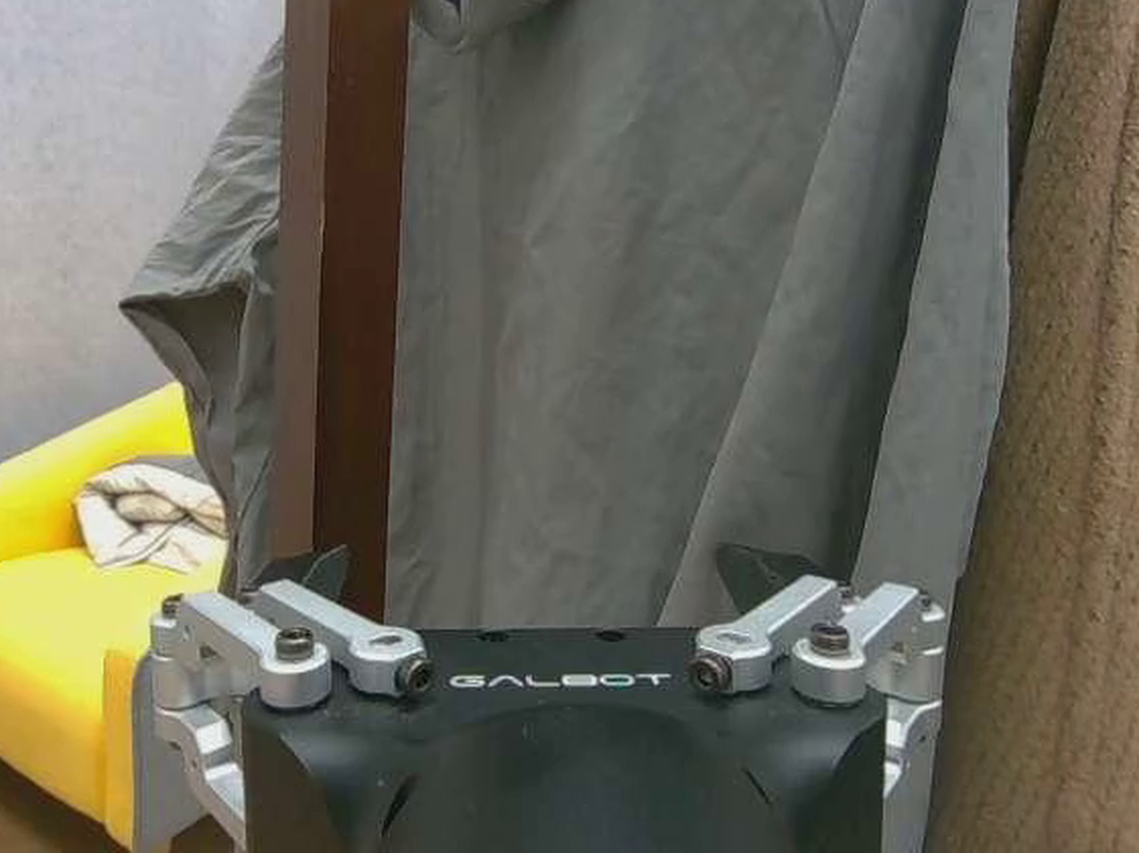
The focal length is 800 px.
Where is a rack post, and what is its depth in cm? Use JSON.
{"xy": [342, 224], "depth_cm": 30.2}
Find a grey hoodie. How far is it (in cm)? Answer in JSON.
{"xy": [693, 244], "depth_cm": 25.5}
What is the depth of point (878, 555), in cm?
19.4
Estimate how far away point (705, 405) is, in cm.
25.4
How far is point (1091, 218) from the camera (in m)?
0.218
